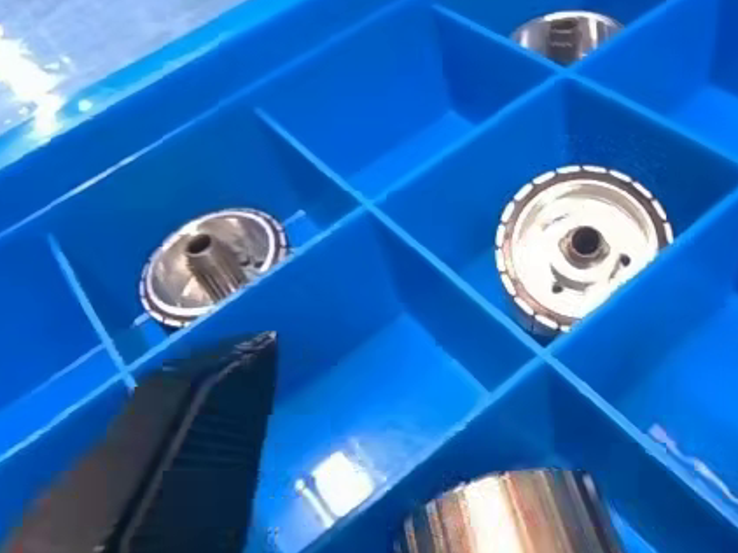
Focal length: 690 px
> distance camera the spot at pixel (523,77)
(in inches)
7.0 inches
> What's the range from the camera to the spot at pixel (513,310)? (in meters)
0.156 meters
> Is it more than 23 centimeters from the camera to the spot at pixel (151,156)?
No
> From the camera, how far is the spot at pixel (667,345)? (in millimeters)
149 millimeters
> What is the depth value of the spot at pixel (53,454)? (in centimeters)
12.7 centimeters
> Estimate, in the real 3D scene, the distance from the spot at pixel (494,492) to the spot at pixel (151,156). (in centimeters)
11.0 centimeters
